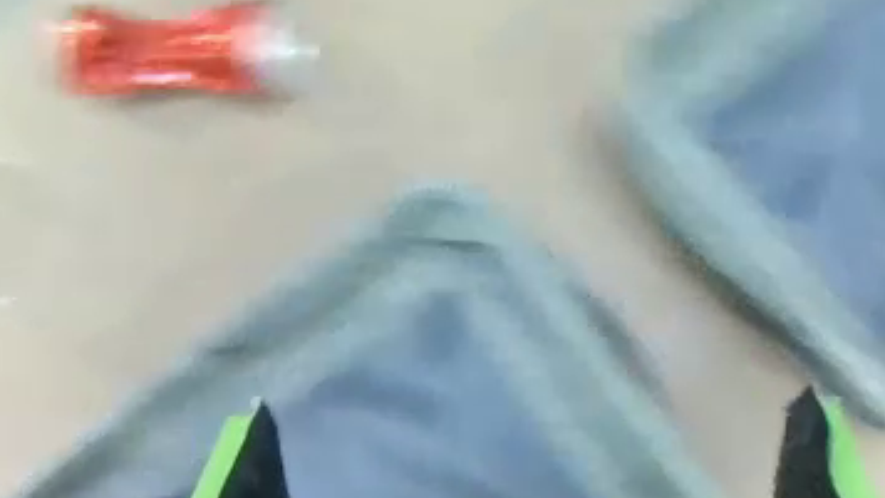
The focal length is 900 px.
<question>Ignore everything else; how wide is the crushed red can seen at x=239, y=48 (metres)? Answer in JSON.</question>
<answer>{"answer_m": 0.039}</answer>
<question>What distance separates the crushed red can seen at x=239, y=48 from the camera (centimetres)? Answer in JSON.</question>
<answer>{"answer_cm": 43.9}</answer>
